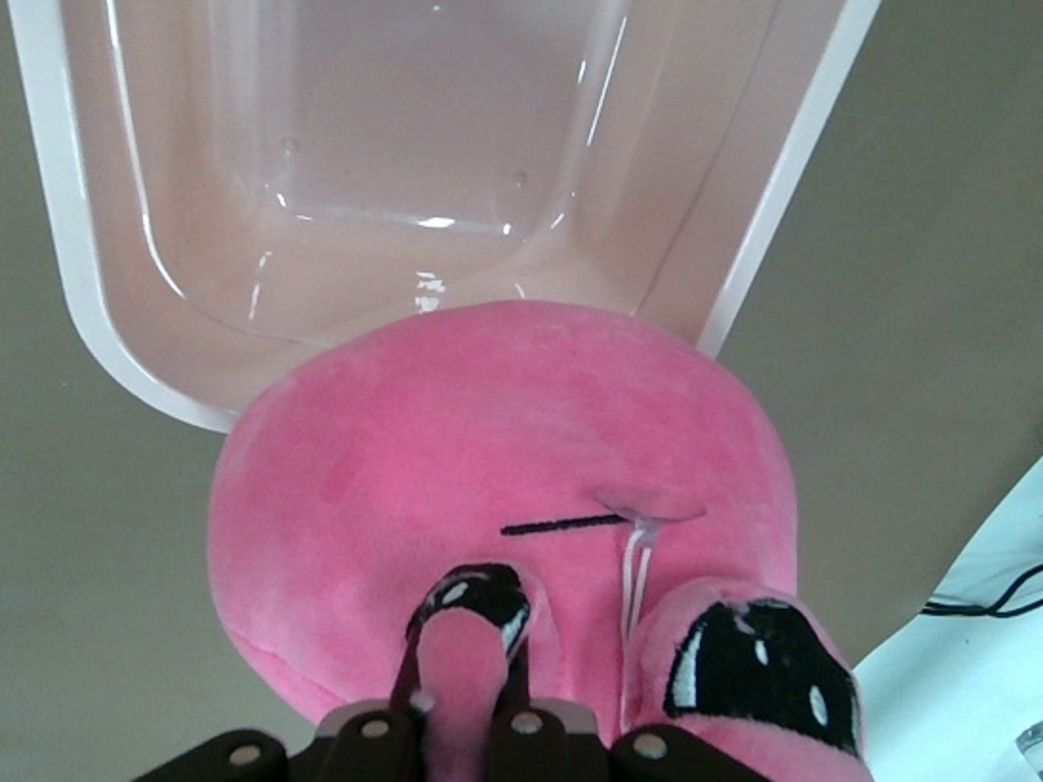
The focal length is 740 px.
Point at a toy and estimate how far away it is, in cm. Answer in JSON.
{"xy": [481, 479], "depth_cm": 18.5}
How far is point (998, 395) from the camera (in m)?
0.56
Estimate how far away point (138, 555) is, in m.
0.52
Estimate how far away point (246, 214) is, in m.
0.37
